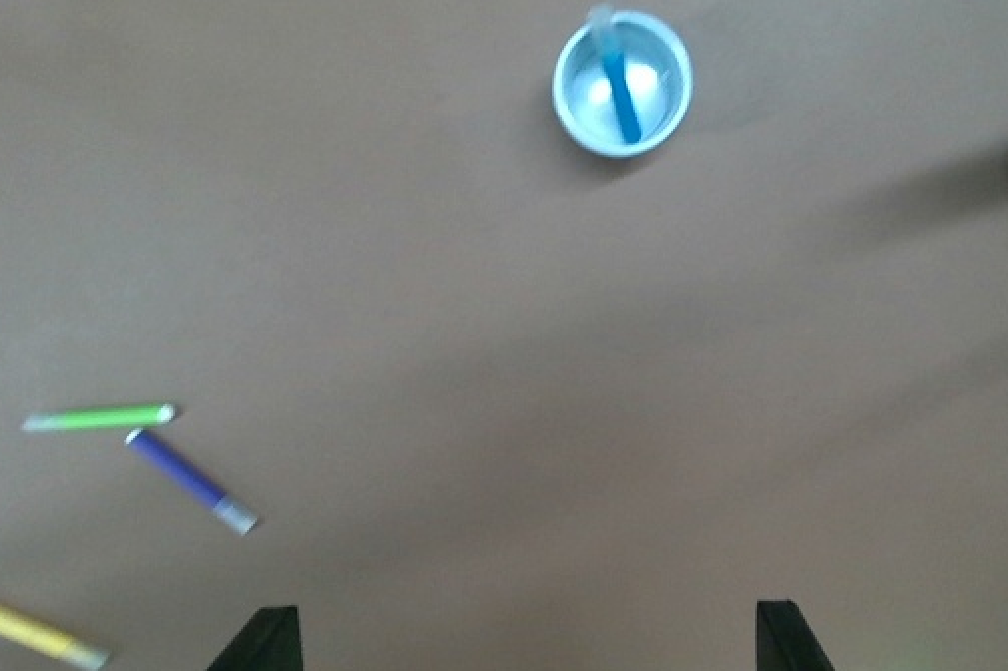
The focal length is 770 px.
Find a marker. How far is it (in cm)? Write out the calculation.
Pixel: (158, 450)
Edges: (131, 432), (250, 526)
Apparent size = √((250 − 131)² + (526 − 432)²) = 152 px
Real size ≈ 13.2 cm
Distance from the camera = focal length × real size ÷ apparent size = 770 × 13.2 ÷ 152 = 66.9 cm
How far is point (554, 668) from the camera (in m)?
0.709
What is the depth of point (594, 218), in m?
0.622
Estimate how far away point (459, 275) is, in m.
0.640
